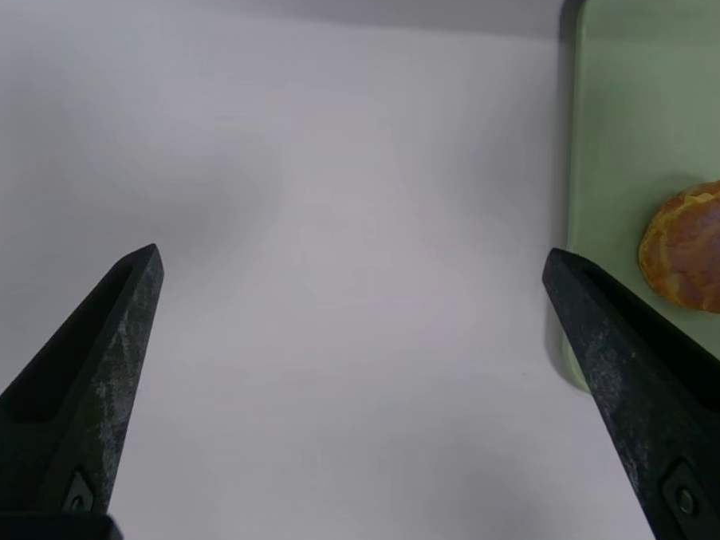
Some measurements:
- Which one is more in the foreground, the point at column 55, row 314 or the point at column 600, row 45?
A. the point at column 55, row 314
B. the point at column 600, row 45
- A.
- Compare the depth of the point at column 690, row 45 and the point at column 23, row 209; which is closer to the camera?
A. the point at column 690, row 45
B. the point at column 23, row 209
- B.
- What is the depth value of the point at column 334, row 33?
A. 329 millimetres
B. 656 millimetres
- A.
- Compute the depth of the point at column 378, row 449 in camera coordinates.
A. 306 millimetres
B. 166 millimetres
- A.
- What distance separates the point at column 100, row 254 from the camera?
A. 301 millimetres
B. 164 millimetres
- A.
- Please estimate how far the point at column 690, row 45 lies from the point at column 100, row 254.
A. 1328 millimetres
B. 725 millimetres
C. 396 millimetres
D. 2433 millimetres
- C.
